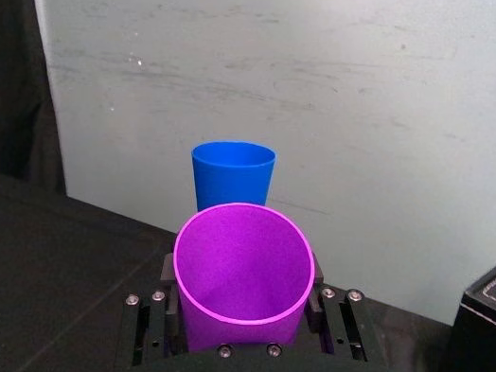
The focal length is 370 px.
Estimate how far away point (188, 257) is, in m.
0.159
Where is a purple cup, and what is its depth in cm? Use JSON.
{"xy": [242, 277], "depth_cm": 17.3}
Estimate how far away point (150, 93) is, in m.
0.815
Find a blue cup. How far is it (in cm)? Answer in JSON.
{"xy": [232, 176], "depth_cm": 25.8}
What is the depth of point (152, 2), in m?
0.751
